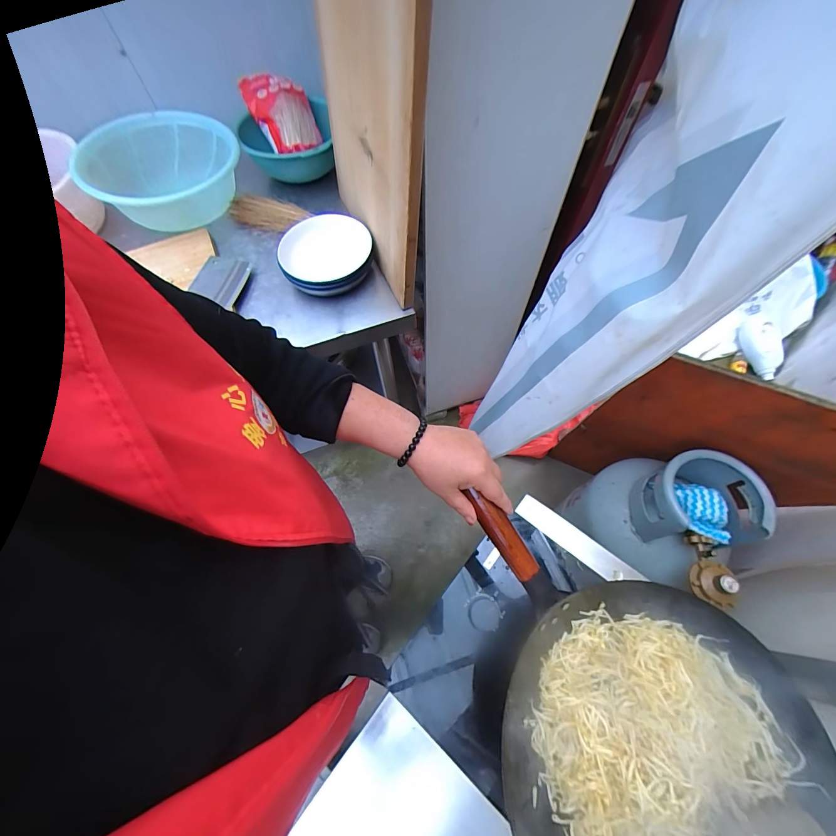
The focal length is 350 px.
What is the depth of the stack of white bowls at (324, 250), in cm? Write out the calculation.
Edge pixels: (276, 255), (372, 255)
True span ≈ 21.4 cm
Apparent span = 372 − 276 = 96 px
Distance = focal length × true span ÷ apparent span = 350 × 21.4 ÷ 96 = 78.0 cm
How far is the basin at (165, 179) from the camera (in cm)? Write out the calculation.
Edge pixels: (69, 165), (237, 165)
True span ≈ 42.7 cm
Apparent span = 237 − 69 = 168 px
Distance = focal length × true span ÷ apparent span = 350 × 42.7 ÷ 168 = 89.0 cm
